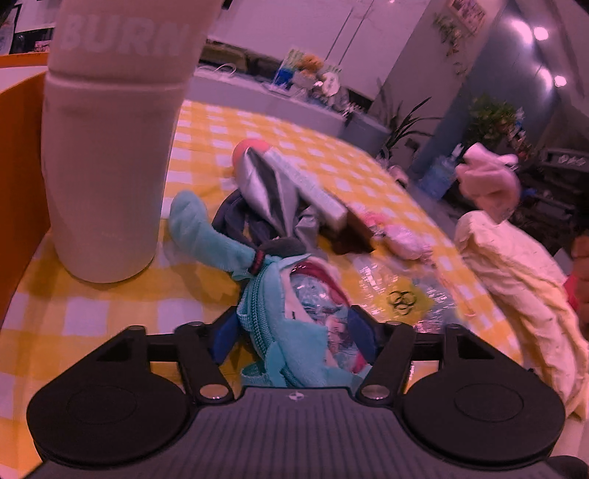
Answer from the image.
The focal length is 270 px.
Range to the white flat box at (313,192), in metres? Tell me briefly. 0.242 meters, roughly.
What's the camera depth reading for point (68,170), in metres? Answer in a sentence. I'd say 0.081 meters.
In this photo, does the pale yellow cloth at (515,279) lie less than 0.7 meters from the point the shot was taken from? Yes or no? Yes.
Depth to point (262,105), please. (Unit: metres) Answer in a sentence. It's about 1.254 meters away.
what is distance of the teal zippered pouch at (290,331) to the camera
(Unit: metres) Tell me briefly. Estimated at 0.122 meters.
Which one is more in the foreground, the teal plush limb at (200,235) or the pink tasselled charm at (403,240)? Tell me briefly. The teal plush limb.
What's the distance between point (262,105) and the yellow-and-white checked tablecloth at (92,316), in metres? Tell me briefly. Estimated: 1.351 meters.
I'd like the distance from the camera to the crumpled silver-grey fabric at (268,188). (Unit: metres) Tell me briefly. Approximately 0.221 meters.
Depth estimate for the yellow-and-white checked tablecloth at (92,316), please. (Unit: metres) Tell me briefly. 0.130 meters or so.
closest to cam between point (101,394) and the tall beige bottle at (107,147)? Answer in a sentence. Point (101,394) is closer to the camera.
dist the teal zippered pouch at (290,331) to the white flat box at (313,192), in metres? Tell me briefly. About 0.149 meters apart.
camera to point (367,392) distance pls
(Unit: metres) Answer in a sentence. It's roughly 0.060 meters from the lens.
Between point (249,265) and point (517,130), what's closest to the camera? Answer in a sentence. Pretty sure it's point (249,265).
